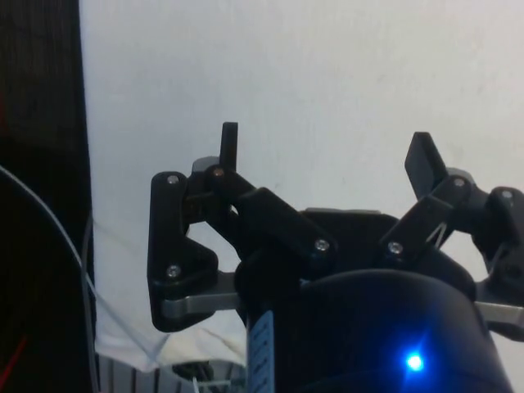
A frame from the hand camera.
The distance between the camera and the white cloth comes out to 20.6 inches.
